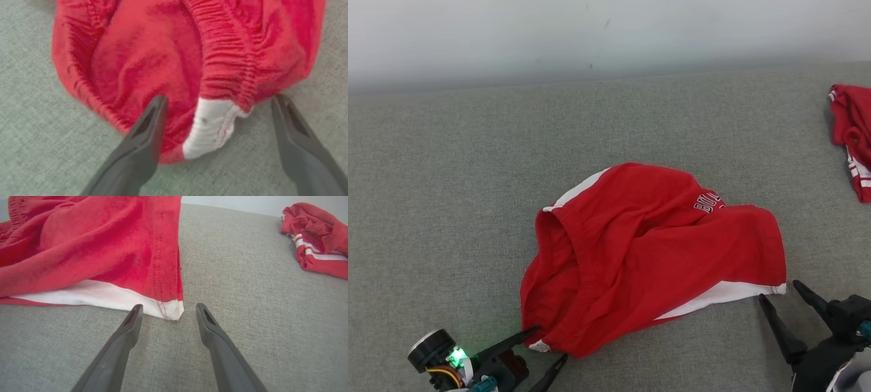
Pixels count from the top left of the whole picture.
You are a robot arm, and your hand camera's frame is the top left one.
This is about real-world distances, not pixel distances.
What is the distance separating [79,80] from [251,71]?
3.03 inches

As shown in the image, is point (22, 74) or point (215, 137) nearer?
point (215, 137)

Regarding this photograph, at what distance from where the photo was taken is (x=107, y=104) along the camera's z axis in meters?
0.12

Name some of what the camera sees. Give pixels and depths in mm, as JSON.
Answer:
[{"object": "elastic waistband", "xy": [222, 37], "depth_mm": 99}]

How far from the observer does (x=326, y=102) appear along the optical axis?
107mm

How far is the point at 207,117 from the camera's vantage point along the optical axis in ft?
0.30

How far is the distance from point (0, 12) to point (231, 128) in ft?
0.56

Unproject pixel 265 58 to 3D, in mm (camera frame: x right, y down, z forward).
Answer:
(34, -15, 92)

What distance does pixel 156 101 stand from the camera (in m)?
0.10

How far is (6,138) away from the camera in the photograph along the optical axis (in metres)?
0.13

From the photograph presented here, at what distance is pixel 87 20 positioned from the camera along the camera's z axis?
13.6 cm

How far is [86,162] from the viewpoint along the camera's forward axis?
0.12 meters

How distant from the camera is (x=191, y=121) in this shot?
0.11 metres

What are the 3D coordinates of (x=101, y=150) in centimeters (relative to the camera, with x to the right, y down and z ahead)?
(-3.0, 2.3, 11.8)

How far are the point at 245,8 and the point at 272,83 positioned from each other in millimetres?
35

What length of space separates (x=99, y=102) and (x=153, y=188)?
4.4cm

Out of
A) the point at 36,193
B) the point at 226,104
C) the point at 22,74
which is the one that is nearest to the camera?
the point at 226,104

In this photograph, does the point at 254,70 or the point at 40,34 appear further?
the point at 40,34
